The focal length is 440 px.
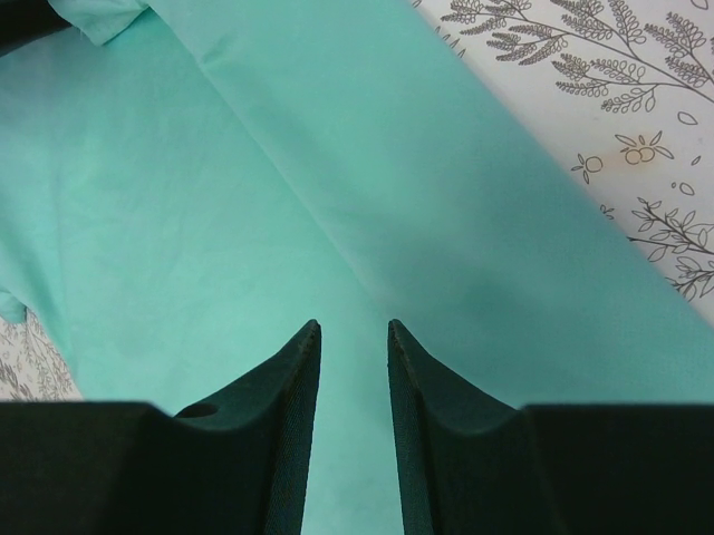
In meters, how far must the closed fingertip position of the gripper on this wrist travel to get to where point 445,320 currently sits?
0.063

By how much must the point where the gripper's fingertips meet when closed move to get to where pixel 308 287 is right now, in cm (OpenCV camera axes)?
(-2.4, -1.2, 7.8)

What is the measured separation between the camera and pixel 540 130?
0.169 metres

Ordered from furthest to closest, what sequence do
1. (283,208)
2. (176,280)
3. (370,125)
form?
(176,280) > (283,208) > (370,125)

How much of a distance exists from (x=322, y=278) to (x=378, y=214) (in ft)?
0.146

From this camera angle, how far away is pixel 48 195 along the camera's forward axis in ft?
1.065

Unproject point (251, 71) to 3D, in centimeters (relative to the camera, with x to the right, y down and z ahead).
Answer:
(-5.5, -10.4, 22.6)

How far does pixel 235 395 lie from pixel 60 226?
1.039ft

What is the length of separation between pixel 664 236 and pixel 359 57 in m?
0.144

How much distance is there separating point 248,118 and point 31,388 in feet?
1.076

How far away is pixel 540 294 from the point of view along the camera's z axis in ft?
0.583

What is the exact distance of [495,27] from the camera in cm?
17.0

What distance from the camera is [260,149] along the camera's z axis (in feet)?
0.755

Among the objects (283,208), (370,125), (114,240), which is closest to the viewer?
(370,125)

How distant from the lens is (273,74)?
0.220m

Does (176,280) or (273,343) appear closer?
(273,343)

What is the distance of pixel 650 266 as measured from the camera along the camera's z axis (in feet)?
0.518

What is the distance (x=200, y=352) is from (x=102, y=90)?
18.1 cm

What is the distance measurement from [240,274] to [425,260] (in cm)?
10.9

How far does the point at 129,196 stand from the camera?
0.923 ft

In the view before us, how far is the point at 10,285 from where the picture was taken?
0.346m

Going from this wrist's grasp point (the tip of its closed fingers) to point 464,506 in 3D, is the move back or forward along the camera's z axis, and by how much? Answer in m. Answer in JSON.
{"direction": "back", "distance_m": 0.095}

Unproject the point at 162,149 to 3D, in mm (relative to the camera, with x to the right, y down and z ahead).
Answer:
(-118, -74, 263)

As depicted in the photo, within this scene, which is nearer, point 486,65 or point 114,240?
point 486,65

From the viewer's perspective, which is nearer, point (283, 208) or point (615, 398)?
point (615, 398)

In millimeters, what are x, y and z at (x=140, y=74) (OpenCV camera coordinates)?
(-132, -120, 263)

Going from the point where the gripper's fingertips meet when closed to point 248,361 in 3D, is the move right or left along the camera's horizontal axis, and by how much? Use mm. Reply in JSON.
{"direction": "left", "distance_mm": 62}
